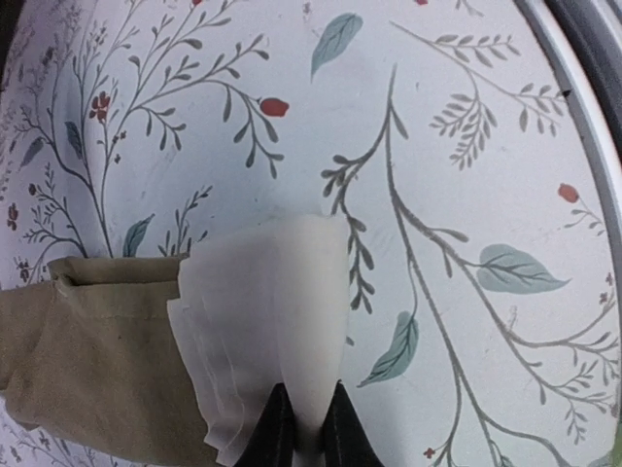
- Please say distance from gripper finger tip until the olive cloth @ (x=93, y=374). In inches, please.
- 3.7 in
